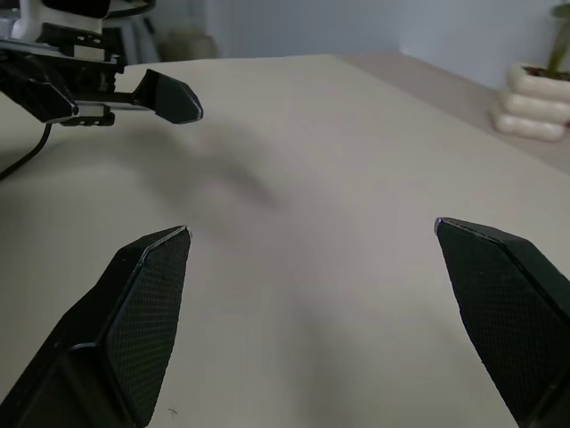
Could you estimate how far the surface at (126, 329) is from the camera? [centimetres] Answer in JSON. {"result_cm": 6.2}
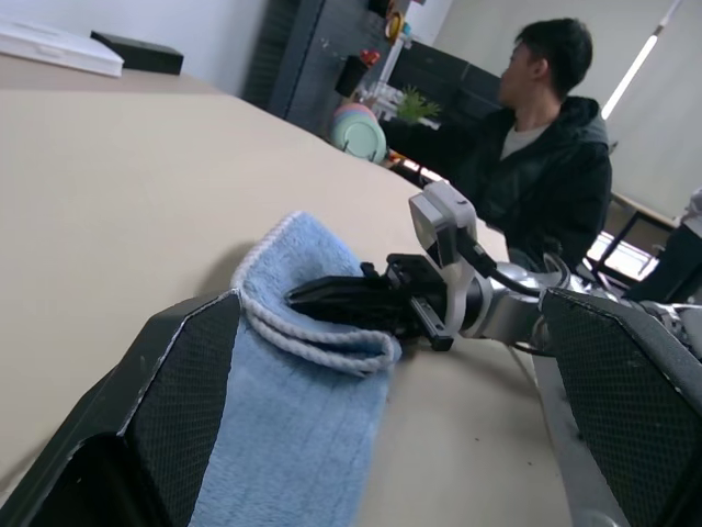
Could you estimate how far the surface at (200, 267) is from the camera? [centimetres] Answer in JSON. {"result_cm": 29.7}
